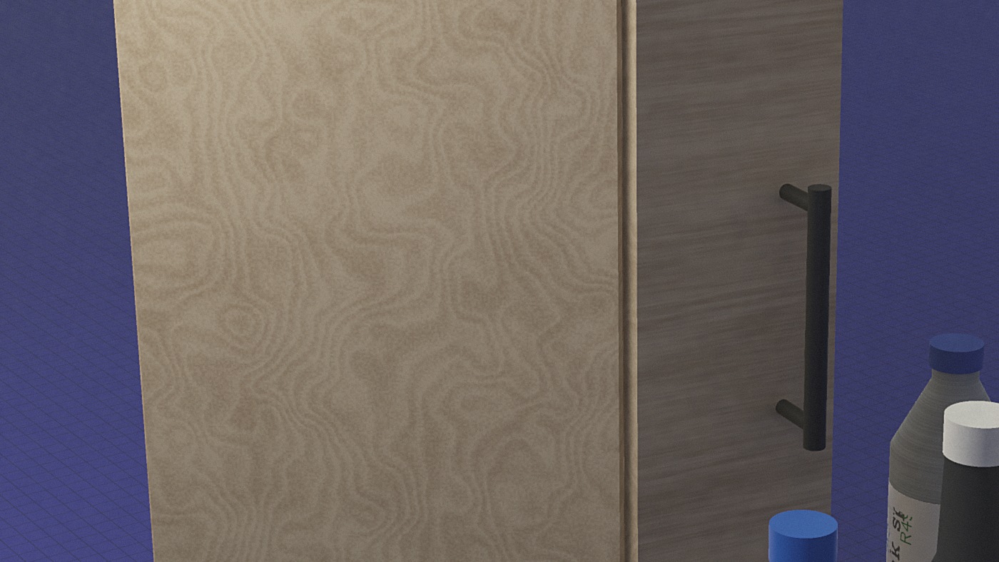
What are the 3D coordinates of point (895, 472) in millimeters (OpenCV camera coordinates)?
(221, 107, 1398)

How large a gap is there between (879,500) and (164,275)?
0.652 meters

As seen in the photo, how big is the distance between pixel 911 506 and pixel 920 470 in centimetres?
2.4

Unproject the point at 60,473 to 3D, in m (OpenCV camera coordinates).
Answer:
(-0.308, 0.135, 1.761)

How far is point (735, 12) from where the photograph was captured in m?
1.149

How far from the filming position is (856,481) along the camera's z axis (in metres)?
1.719

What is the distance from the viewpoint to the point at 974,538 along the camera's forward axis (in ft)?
3.391

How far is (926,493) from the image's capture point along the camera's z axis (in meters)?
1.382

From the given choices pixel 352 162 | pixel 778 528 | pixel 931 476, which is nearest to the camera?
pixel 778 528

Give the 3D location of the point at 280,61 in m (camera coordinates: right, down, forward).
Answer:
(-0.102, -0.102, 1.165)

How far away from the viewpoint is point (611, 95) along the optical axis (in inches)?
45.07

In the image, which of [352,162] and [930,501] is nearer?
[352,162]

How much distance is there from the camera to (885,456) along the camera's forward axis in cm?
175.9

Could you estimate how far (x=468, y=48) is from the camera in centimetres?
114.9

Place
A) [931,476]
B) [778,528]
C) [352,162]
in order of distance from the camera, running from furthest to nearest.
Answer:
[931,476] → [352,162] → [778,528]

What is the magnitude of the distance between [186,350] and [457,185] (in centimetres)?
16.2

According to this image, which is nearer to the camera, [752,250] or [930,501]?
[752,250]

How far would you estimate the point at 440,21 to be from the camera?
1.147 metres

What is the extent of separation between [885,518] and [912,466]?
0.284 metres

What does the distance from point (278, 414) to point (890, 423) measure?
2.330 ft

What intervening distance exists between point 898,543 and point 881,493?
0.293m

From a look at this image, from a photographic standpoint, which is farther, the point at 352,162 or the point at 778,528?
the point at 352,162

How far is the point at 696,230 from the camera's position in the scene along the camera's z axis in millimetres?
1175
